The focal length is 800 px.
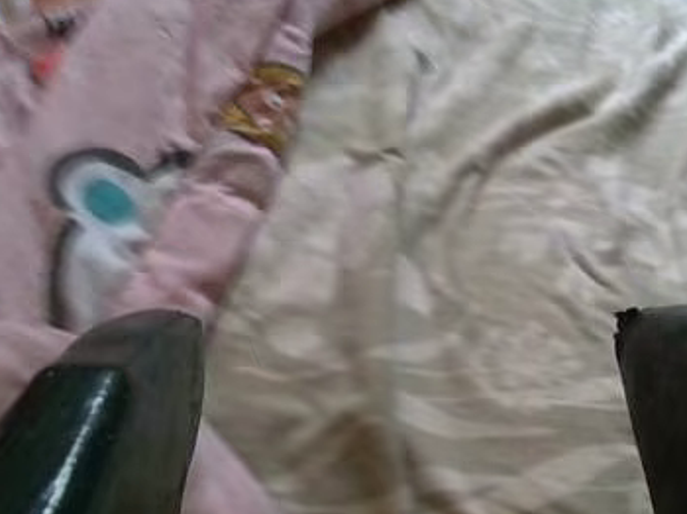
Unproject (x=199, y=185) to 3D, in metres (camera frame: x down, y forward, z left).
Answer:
(-0.039, 0.441, 0.079)

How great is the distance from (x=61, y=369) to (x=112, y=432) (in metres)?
0.010

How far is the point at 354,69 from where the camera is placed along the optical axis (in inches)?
21.89

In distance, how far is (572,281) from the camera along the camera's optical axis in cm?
45.2

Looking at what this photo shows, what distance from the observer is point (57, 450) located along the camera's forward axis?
65mm

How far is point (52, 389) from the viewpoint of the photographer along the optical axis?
0.072m

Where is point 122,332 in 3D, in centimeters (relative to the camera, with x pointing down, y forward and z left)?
(0.8, 8.6, 2.3)

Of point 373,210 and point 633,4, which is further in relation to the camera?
point 633,4

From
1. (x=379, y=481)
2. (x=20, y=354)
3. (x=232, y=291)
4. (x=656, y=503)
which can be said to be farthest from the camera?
(x=232, y=291)

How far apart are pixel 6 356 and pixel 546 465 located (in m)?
0.246

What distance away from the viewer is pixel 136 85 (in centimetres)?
45.9

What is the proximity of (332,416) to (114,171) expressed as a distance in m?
0.173

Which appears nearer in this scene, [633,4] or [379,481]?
[379,481]

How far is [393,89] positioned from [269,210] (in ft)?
0.476

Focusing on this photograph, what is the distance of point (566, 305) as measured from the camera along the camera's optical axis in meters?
0.440

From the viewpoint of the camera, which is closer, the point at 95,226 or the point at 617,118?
the point at 95,226

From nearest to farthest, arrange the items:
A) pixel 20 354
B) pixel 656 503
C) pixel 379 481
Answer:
pixel 656 503, pixel 20 354, pixel 379 481

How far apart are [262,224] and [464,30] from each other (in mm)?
260

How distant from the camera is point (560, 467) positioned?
1.232ft

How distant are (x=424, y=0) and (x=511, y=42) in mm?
80

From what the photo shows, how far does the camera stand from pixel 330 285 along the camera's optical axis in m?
0.431

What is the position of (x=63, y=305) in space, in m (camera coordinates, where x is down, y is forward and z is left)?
(0.022, 0.368, 0.127)

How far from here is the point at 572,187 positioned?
0.505m
